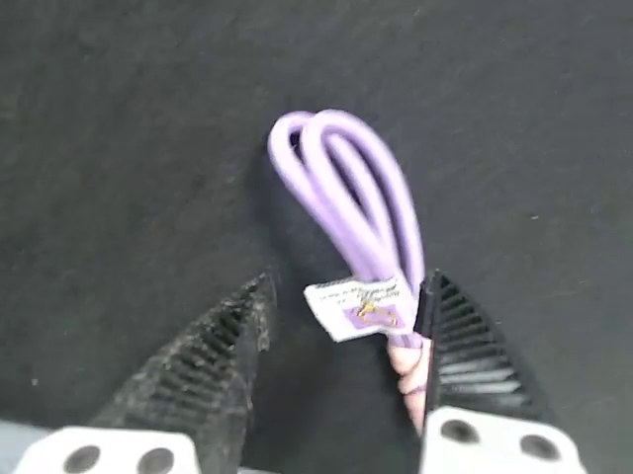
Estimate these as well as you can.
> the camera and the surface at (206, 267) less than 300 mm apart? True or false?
true
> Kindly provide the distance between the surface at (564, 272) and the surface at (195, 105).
165 mm
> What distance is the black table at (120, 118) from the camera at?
127 mm
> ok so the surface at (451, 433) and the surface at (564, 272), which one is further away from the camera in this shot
the surface at (564, 272)
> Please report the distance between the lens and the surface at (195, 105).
134 mm
